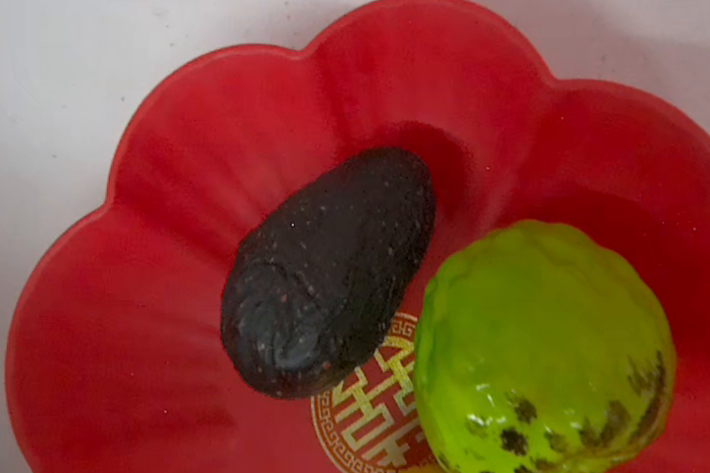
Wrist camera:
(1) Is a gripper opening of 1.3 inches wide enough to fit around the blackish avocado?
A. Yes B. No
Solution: B
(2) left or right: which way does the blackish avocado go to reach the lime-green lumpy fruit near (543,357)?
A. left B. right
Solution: B
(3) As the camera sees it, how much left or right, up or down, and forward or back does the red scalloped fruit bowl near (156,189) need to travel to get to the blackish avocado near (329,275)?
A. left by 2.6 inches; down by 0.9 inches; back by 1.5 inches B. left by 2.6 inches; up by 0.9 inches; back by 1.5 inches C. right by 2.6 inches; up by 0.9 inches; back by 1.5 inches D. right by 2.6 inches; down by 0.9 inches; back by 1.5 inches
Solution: D
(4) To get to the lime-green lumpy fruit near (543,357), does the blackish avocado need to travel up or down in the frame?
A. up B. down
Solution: B
